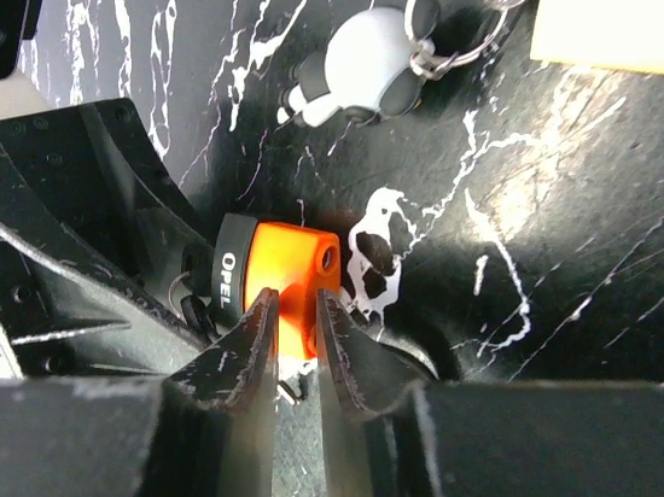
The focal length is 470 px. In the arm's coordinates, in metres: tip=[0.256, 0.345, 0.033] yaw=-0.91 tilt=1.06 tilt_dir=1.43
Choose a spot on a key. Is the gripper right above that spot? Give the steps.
Key: at (280, 270)
Where the gripper would land: (297, 294)
Error right in the picture ≈ -0.004 m
Error up in the picture ≈ 0.007 m
Picture right, in the arm's axes = (cos(yaw), sin(yaw)) = (cos(-0.91), sin(-0.91)) = (0.614, -0.790)
Picture up, in the arm's axes = (-sin(yaw), cos(yaw)) = (0.790, 0.614)
Move = error right × picture right + error up × picture up = -0.004 × (0.614, -0.790) + 0.007 × (0.790, 0.614) = (0.003, 0.007) m
Target = tip + move = (0.256, 0.345) + (0.003, 0.007) = (0.259, 0.352) m
Length of the move = √(0.003² + 0.007²) = 0.008 m
Lined up (within 0.02 m)? 0.008 < 0.02, so yes
